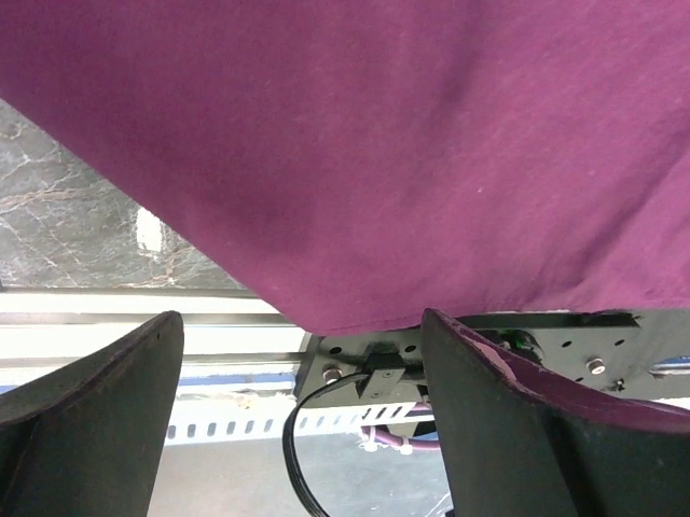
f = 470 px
(1) Euclidean distance, fingertips → the metal rail at (57, 307)? (Unit: cm)
Solution: 10.1
